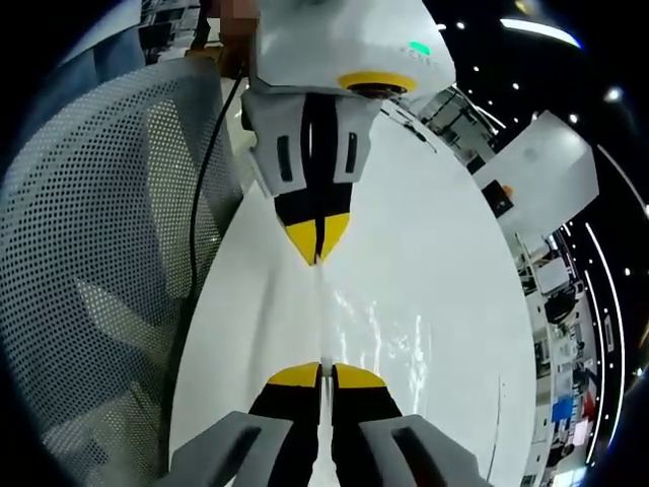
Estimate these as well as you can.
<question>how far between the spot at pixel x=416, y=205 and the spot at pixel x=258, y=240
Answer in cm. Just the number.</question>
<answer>36.6</answer>
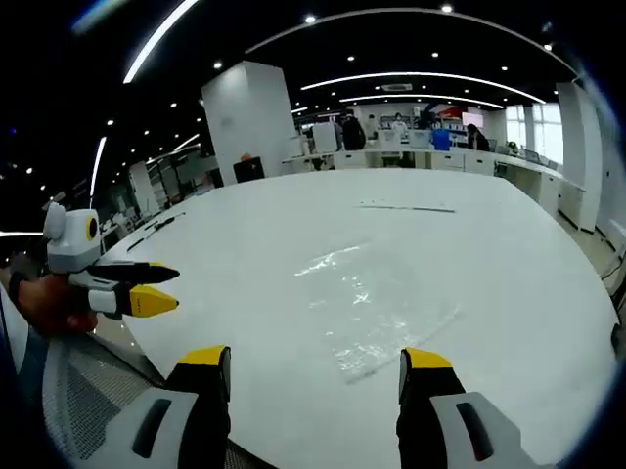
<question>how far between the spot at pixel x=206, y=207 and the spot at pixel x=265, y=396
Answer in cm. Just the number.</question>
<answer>109.4</answer>
